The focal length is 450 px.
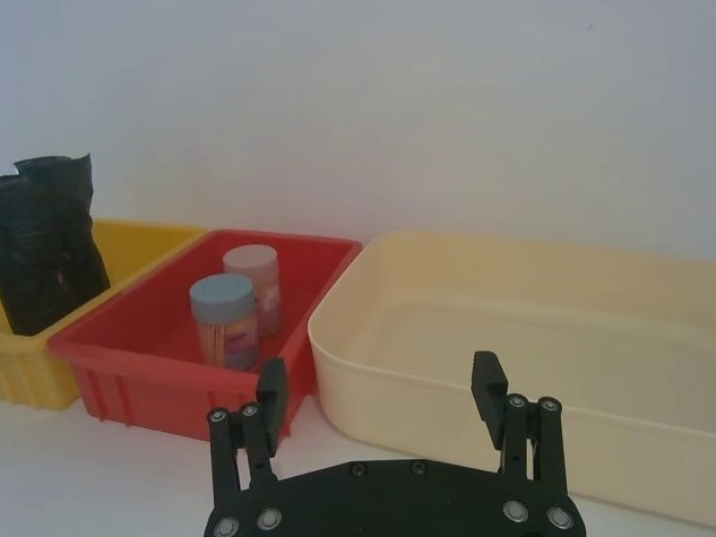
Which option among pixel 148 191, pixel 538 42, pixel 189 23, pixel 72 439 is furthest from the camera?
pixel 148 191

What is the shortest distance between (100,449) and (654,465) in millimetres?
374

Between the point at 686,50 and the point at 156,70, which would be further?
the point at 156,70

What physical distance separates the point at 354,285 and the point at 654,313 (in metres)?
0.303

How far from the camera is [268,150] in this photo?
55.8cm

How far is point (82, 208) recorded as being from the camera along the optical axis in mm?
401

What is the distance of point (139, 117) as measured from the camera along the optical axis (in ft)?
1.942

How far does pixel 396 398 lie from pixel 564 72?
1.111ft

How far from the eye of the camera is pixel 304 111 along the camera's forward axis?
1.700 feet

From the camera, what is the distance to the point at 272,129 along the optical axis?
1.781 feet

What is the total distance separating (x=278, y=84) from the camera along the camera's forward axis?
51.3cm

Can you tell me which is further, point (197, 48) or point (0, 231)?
point (197, 48)

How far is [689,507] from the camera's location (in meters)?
0.267

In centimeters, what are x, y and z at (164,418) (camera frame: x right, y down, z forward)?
(-14.6, 11.3, 33.4)

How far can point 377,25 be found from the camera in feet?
1.463

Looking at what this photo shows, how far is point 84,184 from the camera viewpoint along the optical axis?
0.400 m

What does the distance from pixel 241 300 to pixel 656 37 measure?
1.358ft

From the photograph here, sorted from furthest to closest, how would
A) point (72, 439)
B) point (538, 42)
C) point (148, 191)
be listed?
point (148, 191) → point (538, 42) → point (72, 439)

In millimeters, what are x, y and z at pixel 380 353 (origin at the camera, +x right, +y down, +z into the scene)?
(22, 82, 431)

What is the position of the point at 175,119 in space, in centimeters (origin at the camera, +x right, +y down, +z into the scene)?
(-23.9, -19.6, 58.1)

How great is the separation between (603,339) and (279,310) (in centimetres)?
32.5

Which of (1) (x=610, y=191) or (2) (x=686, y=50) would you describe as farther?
(1) (x=610, y=191)

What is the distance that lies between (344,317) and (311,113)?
255mm
